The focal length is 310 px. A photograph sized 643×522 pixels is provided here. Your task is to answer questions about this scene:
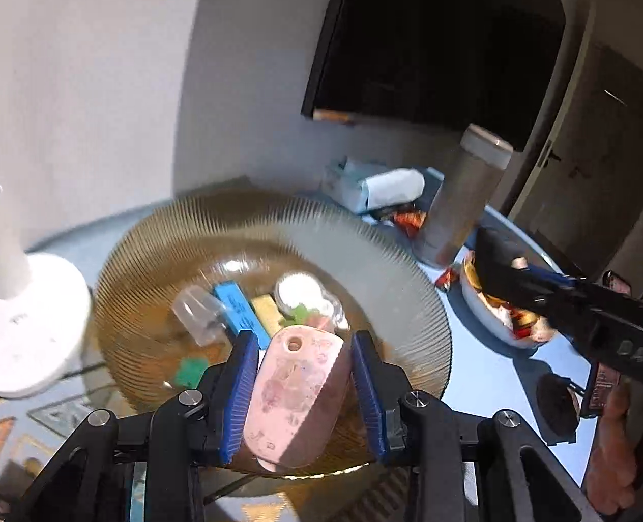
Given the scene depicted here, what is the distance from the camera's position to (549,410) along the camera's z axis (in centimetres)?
27.1

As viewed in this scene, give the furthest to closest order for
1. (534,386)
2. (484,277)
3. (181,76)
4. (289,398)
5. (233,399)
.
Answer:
(534,386), (181,76), (484,277), (289,398), (233,399)

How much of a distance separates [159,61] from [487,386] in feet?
1.554

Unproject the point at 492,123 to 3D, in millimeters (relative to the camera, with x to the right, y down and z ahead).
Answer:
(373, -292, 554)

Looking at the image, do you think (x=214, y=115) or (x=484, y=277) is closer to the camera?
(x=484, y=277)

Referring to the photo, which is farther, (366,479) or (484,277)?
(366,479)

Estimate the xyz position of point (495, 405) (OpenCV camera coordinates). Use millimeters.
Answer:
(186, 152, 268)

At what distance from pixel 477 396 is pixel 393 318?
12.8 cm

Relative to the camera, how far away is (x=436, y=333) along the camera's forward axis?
238 mm

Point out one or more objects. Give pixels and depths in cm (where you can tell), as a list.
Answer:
- pink oval tag (295,397): 10.3 cm
- amber glass bowl (143,275)

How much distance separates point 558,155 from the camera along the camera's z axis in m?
1.342

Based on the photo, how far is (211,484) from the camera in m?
0.160

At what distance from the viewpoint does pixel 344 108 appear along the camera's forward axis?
288 mm

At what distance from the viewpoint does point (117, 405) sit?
176 millimetres

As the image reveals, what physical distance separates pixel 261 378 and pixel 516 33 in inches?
27.80

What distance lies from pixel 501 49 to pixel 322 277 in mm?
529

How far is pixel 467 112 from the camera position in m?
0.454

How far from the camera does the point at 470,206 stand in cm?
37.1
